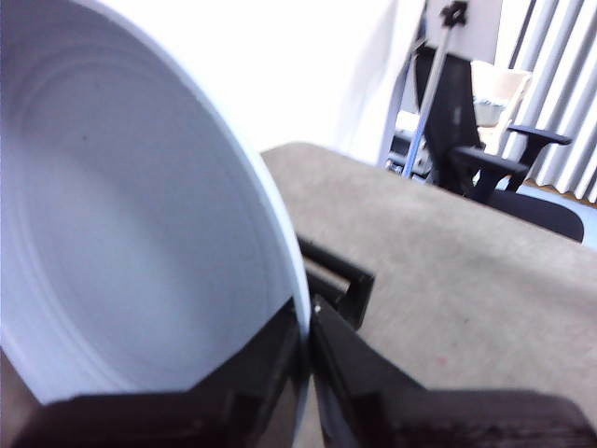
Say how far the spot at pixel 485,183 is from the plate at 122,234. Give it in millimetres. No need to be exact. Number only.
1330
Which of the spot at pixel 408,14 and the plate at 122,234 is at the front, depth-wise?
plate at 122,234
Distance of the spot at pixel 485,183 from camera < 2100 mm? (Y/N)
Y.
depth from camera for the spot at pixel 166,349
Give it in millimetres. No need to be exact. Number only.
176
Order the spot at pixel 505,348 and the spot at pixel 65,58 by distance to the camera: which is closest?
spot at pixel 65,58
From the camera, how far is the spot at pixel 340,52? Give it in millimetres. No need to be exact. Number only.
1041
